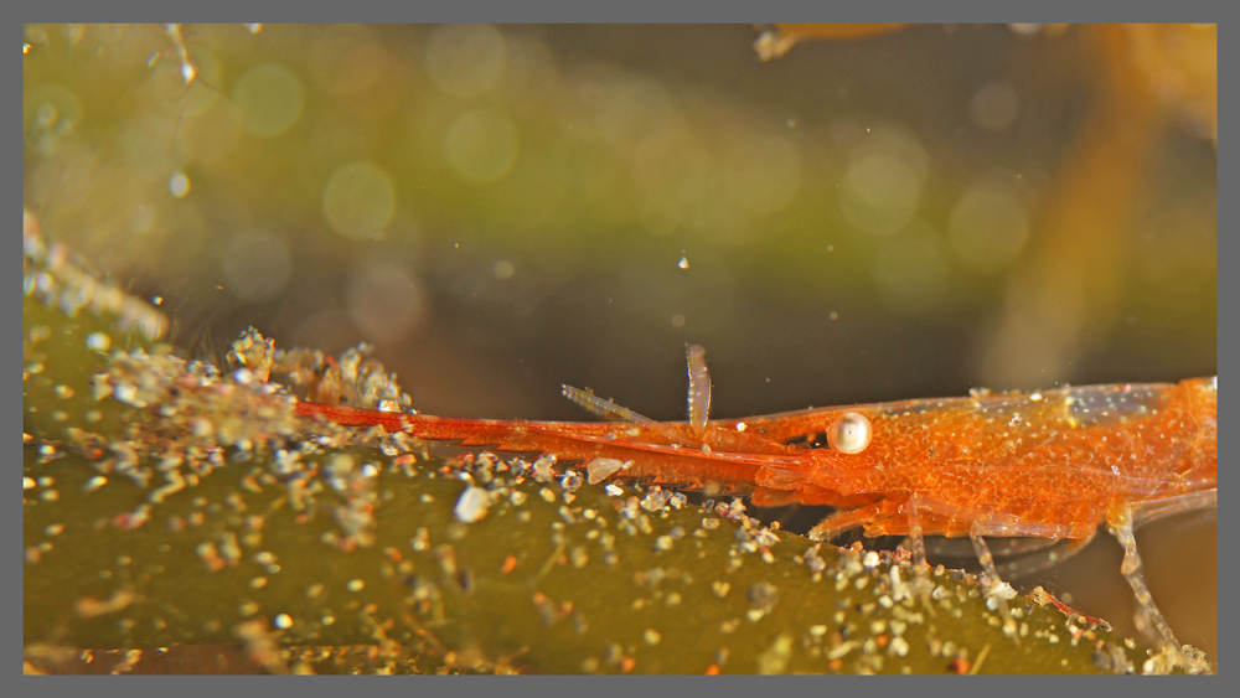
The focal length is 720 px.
The range from the camera to the point at <678, 561> is 0.4 inches.
From the point at <479, 327> to the shrimp seen at <910, 463> it is 0.3 inches.
The point at <1162, 371> has a depth from the camera of 0.5 inches.
Measured from the camera, the shrimp seen at <910, 463> is 0.5 inches away.
From the look of it, the point at <479, 327> is 0.5 inches from the camera.
Measured point to point, the point at <678, 561> and the point at <1162, 371> are 0.4 inches apart.
From the lens, the point at <267, 208> is about 0.5 inches away.
